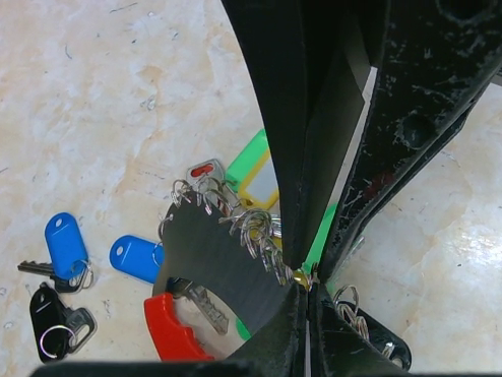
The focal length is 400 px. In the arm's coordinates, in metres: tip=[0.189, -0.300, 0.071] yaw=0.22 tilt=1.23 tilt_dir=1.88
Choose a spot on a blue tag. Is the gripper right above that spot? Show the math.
Blue tag: at (66, 247)
Spot straight below the gripper: (339, 318)
Gap right in the image ≈ -0.168 m
Gap up in the image ≈ 0.048 m
Image right, in the arm's axes = (cos(yaw), sin(yaw)) = (cos(0.22), sin(0.22)) = (0.976, 0.218)
Image up, in the arm's axes = (-sin(yaw), cos(yaw)) = (-0.218, 0.976)
Move = gap right × image right + gap up × image up = -0.168 × (0.976, 0.218) + 0.048 × (-0.218, 0.976) = (-0.174, 0.010) m
New position = tip + move = (0.189, -0.300) + (-0.174, 0.010) = (0.015, -0.290) m
Length of the move = √((-0.174)² + 0.010²) = 0.174 m
Lined up (within 0.02 m)? 0.174 ≥ 0.02, so no
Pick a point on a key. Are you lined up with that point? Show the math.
Key: at (30, 267)
Spot straight below the gripper: (339, 318)
Gap right in the image ≈ -0.196 m
Gap up in the image ≈ 0.038 m
Image right, in the arm's axes = (cos(yaw), sin(yaw)) = (cos(0.22), sin(0.22)) = (0.976, 0.218)
Image up, in the arm's axes = (-sin(yaw), cos(yaw)) = (-0.218, 0.976)
Move = gap right × image right + gap up × image up = -0.196 × (0.976, 0.218) + 0.038 × (-0.218, 0.976) = (-0.200, -0.006) m
New position = tip + move = (0.189, -0.300) + (-0.200, -0.006) = (-0.011, -0.306) m
Length of the move = √((-0.200)² + (-0.006)²) = 0.200 m
Lined up (within 0.02 m)? 0.200 ≥ 0.02, so no
